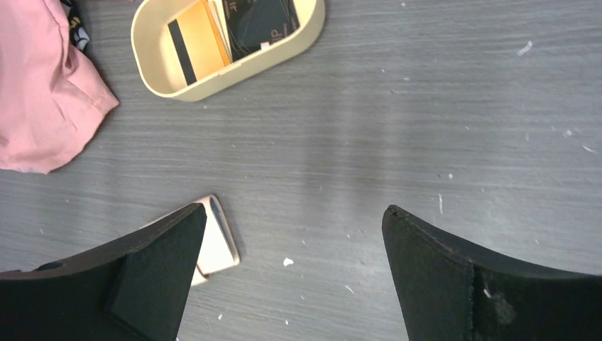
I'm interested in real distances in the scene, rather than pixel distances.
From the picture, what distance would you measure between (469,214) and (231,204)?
225 millimetres

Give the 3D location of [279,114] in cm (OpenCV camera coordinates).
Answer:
(-1.8, -6.0, 30.4)

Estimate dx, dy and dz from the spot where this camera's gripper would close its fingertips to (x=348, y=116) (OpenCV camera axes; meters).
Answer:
(0.050, -0.071, 0.133)

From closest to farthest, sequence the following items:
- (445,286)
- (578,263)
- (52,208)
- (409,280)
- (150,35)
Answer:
(445,286) → (409,280) → (578,263) → (150,35) → (52,208)

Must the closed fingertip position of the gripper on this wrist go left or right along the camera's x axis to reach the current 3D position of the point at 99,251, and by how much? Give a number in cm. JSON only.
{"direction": "left", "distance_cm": 5.3}

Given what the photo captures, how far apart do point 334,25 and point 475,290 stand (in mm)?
268

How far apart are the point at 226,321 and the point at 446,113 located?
11.94 inches

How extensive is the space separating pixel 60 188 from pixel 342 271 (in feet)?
1.26

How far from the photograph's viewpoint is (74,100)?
1.151 ft

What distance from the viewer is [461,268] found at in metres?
0.08

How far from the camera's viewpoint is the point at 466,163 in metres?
0.25

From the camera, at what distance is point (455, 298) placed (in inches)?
3.19

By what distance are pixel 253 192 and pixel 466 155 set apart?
20.0 cm

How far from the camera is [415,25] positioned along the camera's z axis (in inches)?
10.26

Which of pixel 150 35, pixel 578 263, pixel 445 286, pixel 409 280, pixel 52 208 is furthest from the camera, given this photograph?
pixel 52 208

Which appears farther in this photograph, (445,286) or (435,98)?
(435,98)

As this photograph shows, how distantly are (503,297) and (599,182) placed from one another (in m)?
0.24

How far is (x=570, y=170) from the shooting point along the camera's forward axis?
23.1 cm

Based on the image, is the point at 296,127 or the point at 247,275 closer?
the point at 296,127

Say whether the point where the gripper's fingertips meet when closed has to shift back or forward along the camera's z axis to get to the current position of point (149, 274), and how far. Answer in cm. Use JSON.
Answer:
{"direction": "back", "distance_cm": 5.5}

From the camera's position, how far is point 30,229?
0.43m

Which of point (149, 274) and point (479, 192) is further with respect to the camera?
point (479, 192)

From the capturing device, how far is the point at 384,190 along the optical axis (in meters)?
0.28

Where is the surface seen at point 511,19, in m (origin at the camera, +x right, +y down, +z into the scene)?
(0.168, -0.122, 0.238)

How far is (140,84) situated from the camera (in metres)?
0.36

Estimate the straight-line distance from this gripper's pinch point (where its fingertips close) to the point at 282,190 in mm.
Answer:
158

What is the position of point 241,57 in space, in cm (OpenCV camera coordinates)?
(-5.5, -11.6, 30.2)
